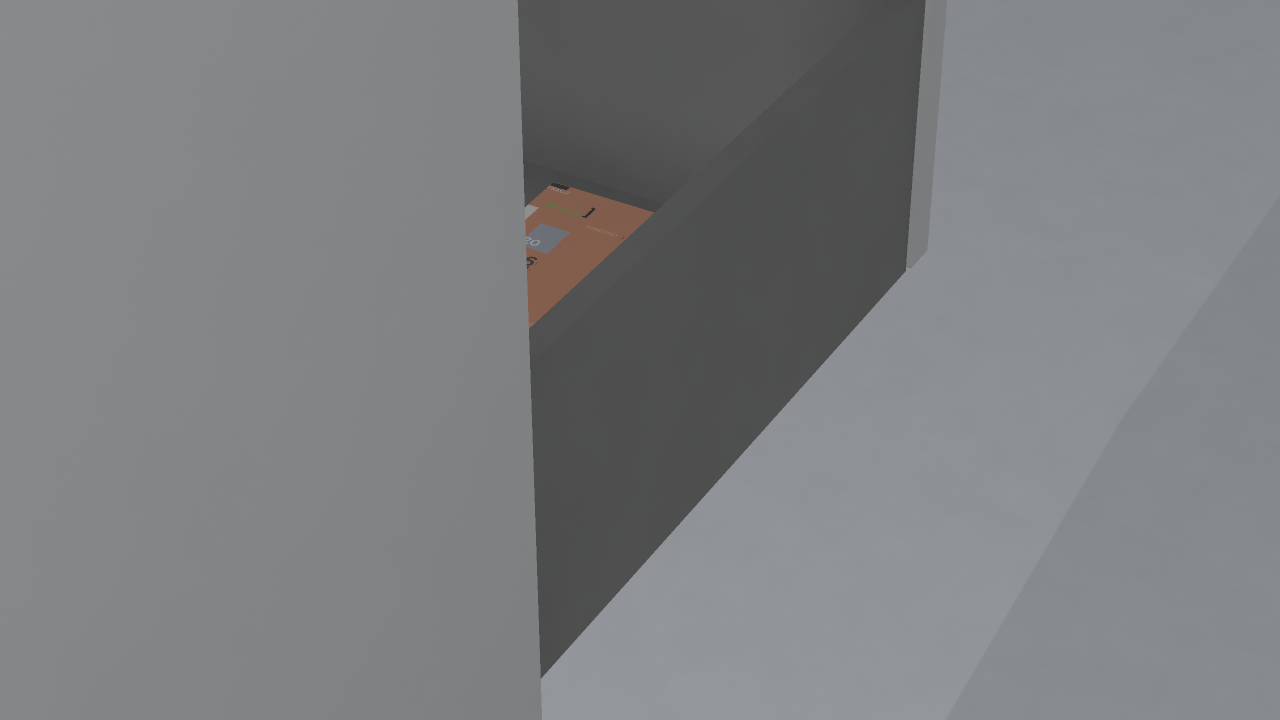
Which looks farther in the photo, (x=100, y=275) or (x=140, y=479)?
(x=140, y=479)

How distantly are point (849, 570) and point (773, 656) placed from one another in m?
0.152

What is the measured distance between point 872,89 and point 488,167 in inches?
9.53

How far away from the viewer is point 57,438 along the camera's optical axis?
413 millimetres

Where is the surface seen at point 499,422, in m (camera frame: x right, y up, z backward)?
(-0.031, -0.014, -0.553)

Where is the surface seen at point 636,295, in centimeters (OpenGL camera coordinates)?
(-0.1, 1.6, -62.9)

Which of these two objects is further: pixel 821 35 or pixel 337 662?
pixel 821 35

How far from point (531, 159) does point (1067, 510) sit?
180.5cm

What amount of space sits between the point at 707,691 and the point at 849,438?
428 mm

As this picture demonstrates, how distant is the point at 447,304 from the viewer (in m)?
0.516

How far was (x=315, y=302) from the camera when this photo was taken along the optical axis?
1.545ft

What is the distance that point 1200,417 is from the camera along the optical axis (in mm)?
2708

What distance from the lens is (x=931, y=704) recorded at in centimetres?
234.3

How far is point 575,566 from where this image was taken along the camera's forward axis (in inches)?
25.45

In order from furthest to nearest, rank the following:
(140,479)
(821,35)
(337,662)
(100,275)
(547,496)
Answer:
(821,35) > (547,496) > (337,662) > (140,479) > (100,275)

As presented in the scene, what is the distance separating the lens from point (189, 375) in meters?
0.442

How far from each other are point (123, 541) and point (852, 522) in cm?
215.1

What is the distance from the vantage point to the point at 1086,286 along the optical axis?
2916mm

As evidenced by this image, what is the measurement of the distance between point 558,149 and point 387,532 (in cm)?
34.1

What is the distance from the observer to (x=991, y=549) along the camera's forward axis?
8.291 ft

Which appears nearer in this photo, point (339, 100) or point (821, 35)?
point (339, 100)

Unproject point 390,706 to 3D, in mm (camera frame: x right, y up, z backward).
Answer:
(-55, -77, -548)

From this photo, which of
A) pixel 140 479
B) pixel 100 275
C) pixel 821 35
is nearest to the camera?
pixel 100 275
